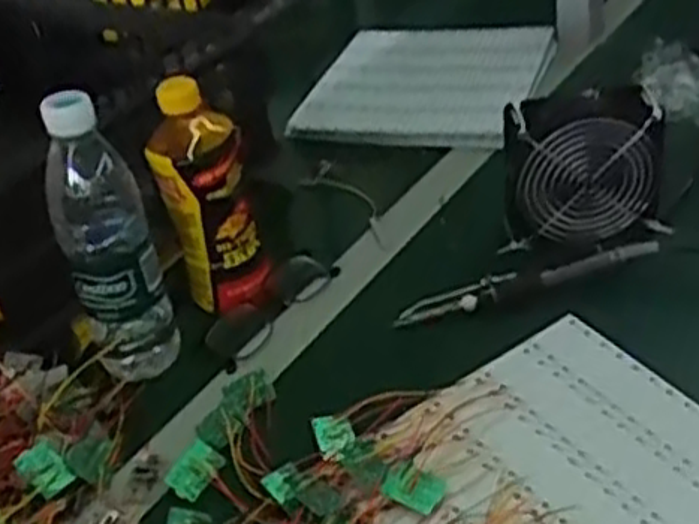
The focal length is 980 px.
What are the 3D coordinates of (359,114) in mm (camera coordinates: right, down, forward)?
(11, -157, 1038)

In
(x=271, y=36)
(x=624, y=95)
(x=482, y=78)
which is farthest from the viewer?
(x=271, y=36)

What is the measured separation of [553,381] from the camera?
68.8cm

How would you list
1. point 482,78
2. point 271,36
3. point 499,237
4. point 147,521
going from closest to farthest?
1. point 147,521
2. point 499,237
3. point 482,78
4. point 271,36

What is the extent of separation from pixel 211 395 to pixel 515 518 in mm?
240

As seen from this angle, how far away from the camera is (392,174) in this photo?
1.024m

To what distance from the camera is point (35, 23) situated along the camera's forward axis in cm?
112.0

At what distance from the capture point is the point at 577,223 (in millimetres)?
799

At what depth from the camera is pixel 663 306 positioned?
31.85 inches

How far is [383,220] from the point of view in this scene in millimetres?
872

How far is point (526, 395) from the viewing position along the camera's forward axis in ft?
2.227

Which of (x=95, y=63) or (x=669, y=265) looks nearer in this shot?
(x=669, y=265)

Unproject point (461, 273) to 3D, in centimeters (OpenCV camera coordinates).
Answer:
(9.4, 0.9, 81.2)

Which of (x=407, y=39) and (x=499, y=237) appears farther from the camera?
(x=407, y=39)

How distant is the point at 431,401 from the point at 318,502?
0.121 metres

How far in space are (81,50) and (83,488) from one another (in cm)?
61.6

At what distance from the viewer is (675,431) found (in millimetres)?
636

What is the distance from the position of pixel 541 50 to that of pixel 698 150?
21.5 centimetres

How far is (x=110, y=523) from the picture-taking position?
0.627m

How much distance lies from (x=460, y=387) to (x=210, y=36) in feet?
1.543

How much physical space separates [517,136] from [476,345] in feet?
0.541

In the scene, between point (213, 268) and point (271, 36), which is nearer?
point (213, 268)

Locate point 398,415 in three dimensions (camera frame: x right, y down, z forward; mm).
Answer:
(35, 107, 682)
